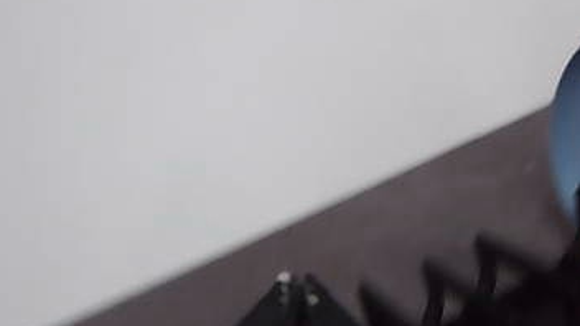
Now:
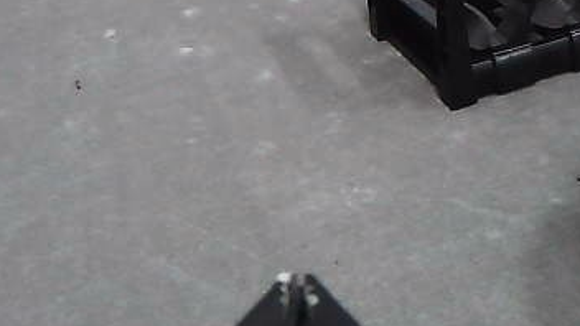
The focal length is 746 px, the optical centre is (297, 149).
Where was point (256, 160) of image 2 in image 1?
out of view
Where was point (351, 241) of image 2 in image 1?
out of view
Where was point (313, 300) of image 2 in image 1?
on the gripper
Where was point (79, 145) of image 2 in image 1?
out of view
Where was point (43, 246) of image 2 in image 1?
out of view
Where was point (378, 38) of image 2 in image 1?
out of view
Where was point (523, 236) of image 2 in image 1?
out of view
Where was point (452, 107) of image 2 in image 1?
out of view
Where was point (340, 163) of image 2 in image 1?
out of view
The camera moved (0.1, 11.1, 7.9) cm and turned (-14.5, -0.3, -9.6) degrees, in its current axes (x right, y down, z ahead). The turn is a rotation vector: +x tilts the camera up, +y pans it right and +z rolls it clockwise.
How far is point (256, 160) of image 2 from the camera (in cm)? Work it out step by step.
In image 1: out of view, so can't triangulate
Depth by eye: about 39.3 cm
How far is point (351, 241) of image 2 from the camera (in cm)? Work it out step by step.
In image 1: out of view, so can't triangulate
Depth by eye: about 32.7 cm
